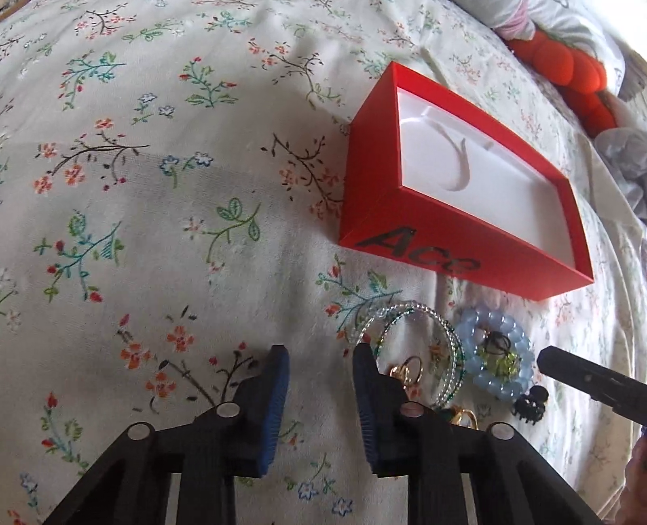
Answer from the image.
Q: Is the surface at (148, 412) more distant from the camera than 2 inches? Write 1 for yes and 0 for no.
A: 1
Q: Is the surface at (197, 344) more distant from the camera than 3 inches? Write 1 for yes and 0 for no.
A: 1
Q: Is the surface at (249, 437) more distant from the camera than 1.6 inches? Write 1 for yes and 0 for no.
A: 1
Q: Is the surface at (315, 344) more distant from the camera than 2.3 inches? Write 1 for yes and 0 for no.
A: 1
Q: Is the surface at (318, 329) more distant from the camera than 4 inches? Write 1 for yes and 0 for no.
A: 1
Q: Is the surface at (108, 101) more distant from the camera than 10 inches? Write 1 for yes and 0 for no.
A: 0
